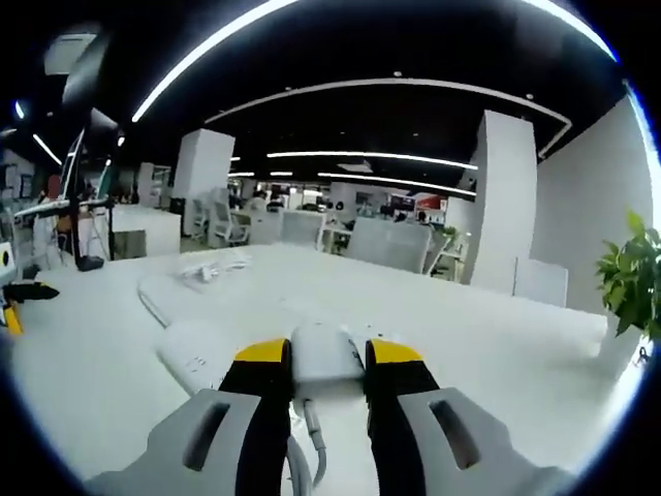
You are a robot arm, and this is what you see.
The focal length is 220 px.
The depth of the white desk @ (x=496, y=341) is 1.1 feet.
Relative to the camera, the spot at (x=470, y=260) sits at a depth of 7.6 feet.
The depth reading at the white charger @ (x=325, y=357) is 0.3 feet.
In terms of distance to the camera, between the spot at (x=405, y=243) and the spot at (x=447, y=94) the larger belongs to the spot at (x=447, y=94).
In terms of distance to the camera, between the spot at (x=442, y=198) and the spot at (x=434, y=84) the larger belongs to the spot at (x=442, y=198).
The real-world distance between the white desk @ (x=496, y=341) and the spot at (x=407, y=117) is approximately 10.6 feet.
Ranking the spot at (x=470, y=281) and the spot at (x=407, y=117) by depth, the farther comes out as the spot at (x=407, y=117).
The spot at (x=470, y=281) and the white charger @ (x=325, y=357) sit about 8.8 feet from each other.
